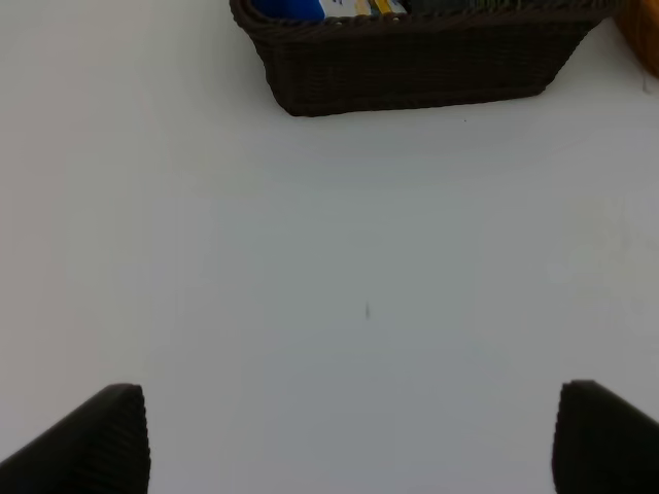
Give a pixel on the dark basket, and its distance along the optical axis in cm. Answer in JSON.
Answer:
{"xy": [412, 67], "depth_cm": 48.2}

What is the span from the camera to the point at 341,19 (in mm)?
430

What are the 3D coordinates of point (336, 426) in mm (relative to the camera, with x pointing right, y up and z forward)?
(1, -103, 368)

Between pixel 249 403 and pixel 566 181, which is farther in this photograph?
pixel 566 181

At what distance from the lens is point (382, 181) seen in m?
0.482

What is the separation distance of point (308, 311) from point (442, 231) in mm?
119

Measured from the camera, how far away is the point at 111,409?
0.351 ft

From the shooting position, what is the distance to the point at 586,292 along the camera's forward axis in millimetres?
431

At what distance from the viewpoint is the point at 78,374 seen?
0.380 m

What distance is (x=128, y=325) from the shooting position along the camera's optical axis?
40.1 cm

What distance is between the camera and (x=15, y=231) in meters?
0.439

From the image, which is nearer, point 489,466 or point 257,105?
point 489,466

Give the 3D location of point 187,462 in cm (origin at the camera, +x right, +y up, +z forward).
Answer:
(-8.2, -11.8, 35.2)

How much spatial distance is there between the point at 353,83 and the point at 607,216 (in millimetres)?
217

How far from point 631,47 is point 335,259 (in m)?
0.378

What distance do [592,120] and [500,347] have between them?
0.797ft

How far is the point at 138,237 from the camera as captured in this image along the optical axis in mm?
441

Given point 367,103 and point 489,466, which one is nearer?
point 489,466
